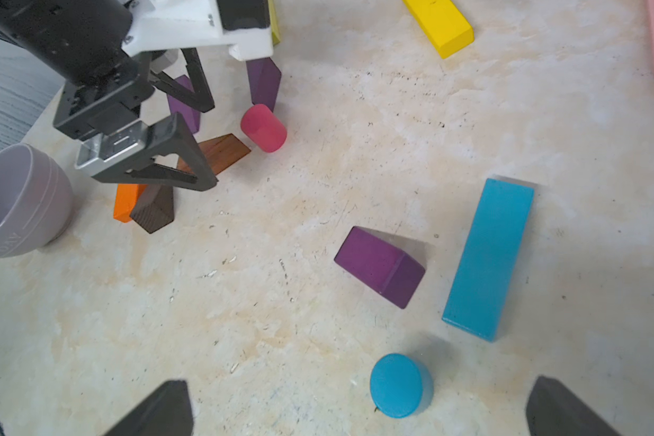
Query: I need to know whether the teal bar located at (x=473, y=311) is less than 30 centimetres from the hand's fingertips. Reply YES or NO.
Result: YES
